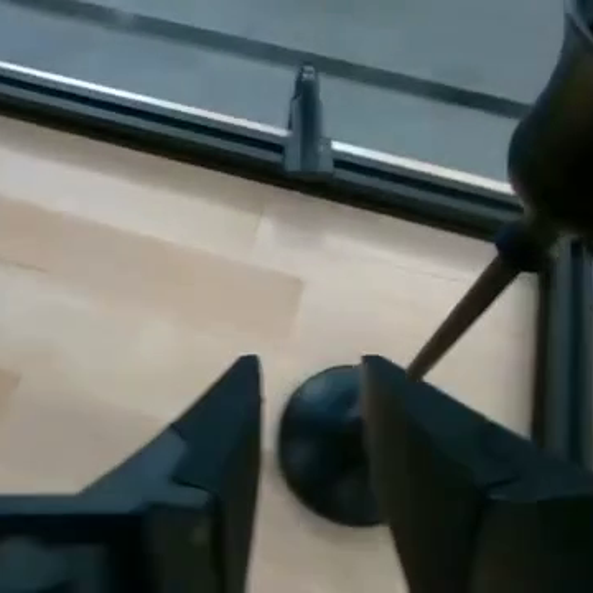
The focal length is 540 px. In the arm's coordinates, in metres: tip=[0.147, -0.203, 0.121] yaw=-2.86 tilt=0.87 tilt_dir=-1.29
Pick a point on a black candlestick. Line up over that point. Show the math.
Black candlestick: pixel (521, 247)
Spot straight below the gripper: (294, 493)
Error right in the picture ≈ 0.032 m
Error up in the picture ≈ 0.015 m
Picture right, in the arm's axes = (cos(yaw), sin(yaw)) = (cos(-2.86), sin(-2.86)) = (-0.961, -0.278)
Picture up, in the arm's axes = (-sin(yaw), cos(yaw)) = (0.278, -0.961)
Move = error right × picture right + error up × picture up = 0.032 × (-0.961, -0.278) + 0.015 × (0.278, -0.961) = (-0.027, -0.023) m
Target = tip + move = (0.147, -0.203) + (-0.027, -0.023) = (0.120, -0.226) m
Length of the move = √((-0.027)² + (-0.023)²) = 0.035 m
Lined up before the move (within 0.02 m)? 0.035 ≥ 0.02, so no
